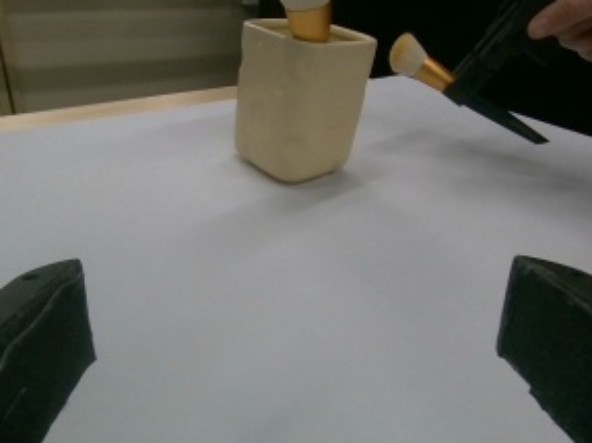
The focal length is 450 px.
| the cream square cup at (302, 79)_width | 9.7 centimetres |
